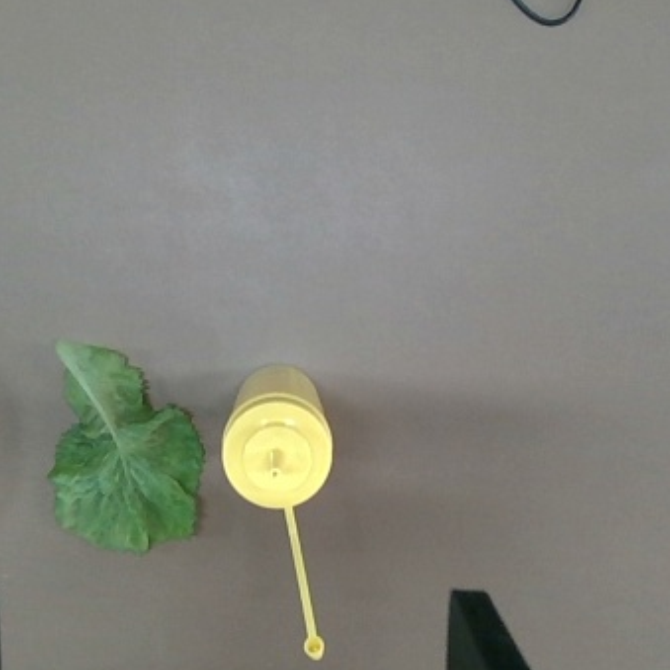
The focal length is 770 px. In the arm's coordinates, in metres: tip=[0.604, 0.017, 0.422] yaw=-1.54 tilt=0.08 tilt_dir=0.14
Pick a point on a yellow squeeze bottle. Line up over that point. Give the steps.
Yellow squeeze bottle: pixel (279, 445)
Where the gripper would land: (262, 424)
Offset right in the image ≈ 0.010 m
Offset up in the image ≈ -0.010 m
Image right, in the arm's axes = (cos(yaw), sin(yaw)) = (cos(-1.54), sin(-1.54)) = (0.031, -1.000)
Image up, in the arm's axes = (-sin(yaw), cos(yaw)) = (1.000, 0.031)
Move = offset right · image right + offset up · image up = 0.010 · (0.031, -1.000) + (-0.010) · (1.000, 0.031) = (-0.010, -0.010) m
Goal = tip + move = (0.604, 0.017) + (-0.010, -0.010) = (0.594, 0.007) m
Length of the move = √((-0.010)² + (-0.010)²) = 0.014 m
Lined up to begin with (within 0.02 m)? 0.014 < 0.02, so yes
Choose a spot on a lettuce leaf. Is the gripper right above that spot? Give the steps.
Lettuce leaf: pixel (125, 475)
Where the gripper would land: (262, 424)
Offset right in the image ≈ -0.107 m
Offset up in the image ≈ -0.061 m
Image right, in the arm's axes = (cos(yaw), sin(yaw)) = (cos(-1.54), sin(-1.54)) = (0.031, -1.000)
Image up, in the arm's axes = (-sin(yaw), cos(yaw)) = (1.000, 0.031)
Move = offset right · image right + offset up · image up = -0.107 · (0.031, -1.000) + (-0.061) · (1.000, 0.031) = (-0.064, 0.105) m
Goal = tip + move = (0.604, 0.017) + (-0.064, 0.105) = (0.540, 0.122) m
Length of the move = √((-0.064)² + 0.105²) = 0.123 m
Lined up (within 0.02 m)? 0.123 ≥ 0.02, so no
